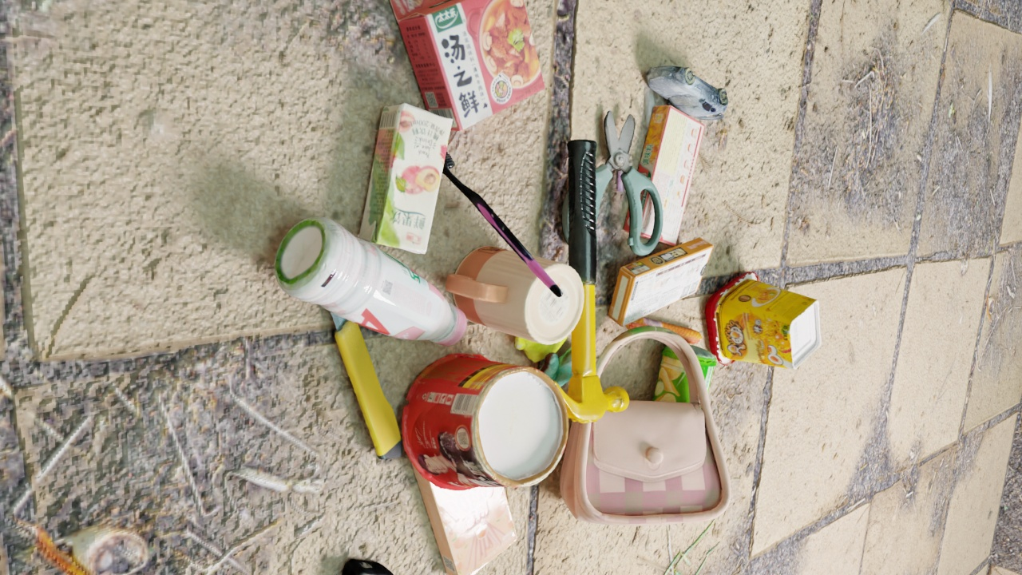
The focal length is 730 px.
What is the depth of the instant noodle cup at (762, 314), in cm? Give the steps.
Opposite edges: (706, 319), (819, 319)
Actual size ≈ 15.8 cm
Size in pixels = 819 - 706 = 113 px
Distance from the camera = focal length * actual size / size in pixels = 730 * 15.8 / 113 = 102.1 cm
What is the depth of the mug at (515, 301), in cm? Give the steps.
Opposite edges: (447, 278), (582, 311)
Actual size ≈ 13.4 cm
Size in pixels = sqrt((582 - 447)^2 + (311 - 278)^2) = 139 px
Distance from the camera = focal length * actual size / size in pixels = 730 * 13.4 / 139 = 70.4 cm
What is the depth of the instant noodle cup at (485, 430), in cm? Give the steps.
Opposite edges: (401, 422), (568, 422)
Actual size ≈ 15.9 cm
Size in pixels = 568 - 401 = 167 px
Distance from the camera = focal length * actual size / size in pixels = 730 * 15.9 / 167 = 69.5 cm
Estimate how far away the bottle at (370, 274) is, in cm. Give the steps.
Opposite edges: (280, 243), (464, 334)
Actual size ≈ 17.9 cm
Size in pixels = sqrt((464 - 280)^2 + (334 - 243)^2) = 205 px
Distance from the camera = focal length * actual size / size in pixels = 730 * 17.9 / 205 = 63.7 cm
